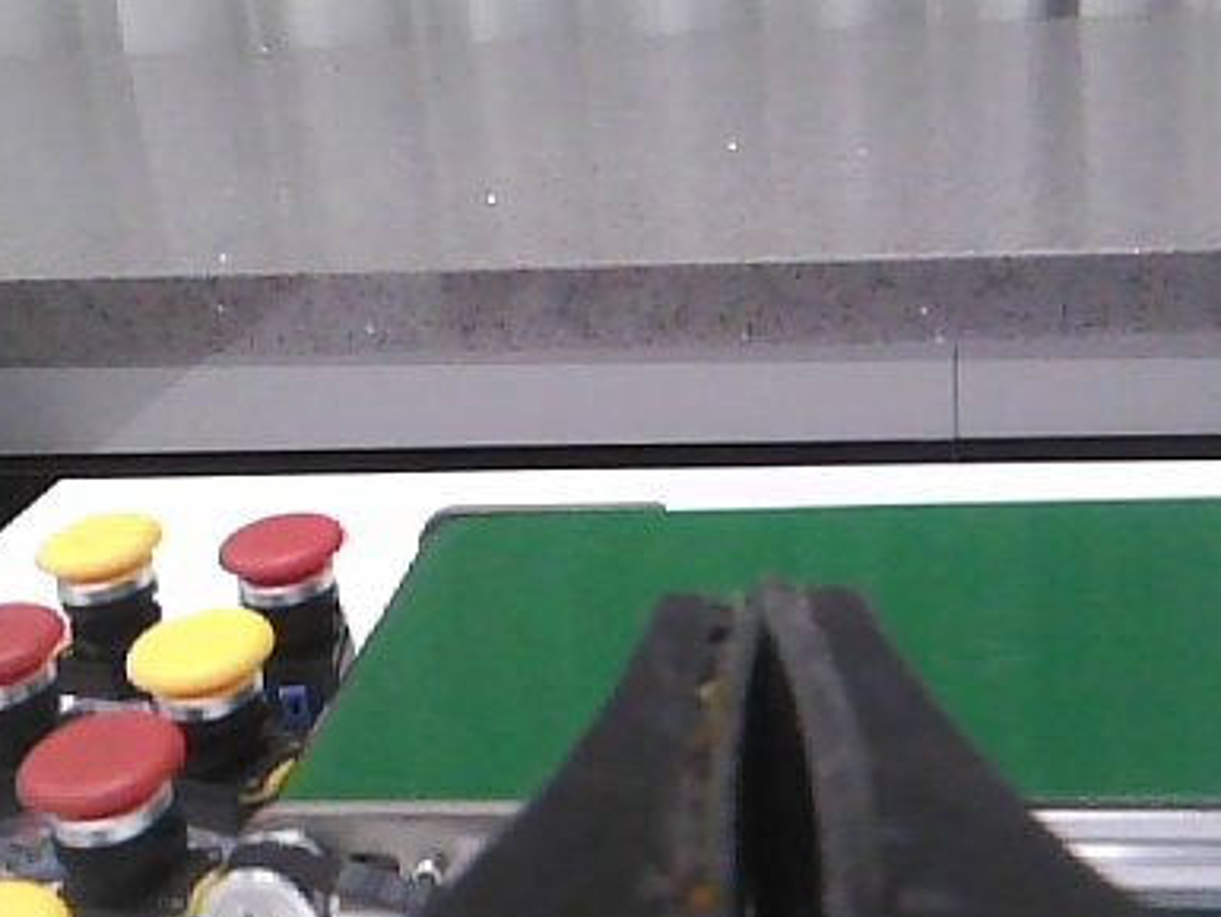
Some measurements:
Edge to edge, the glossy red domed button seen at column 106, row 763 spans 1.4in.
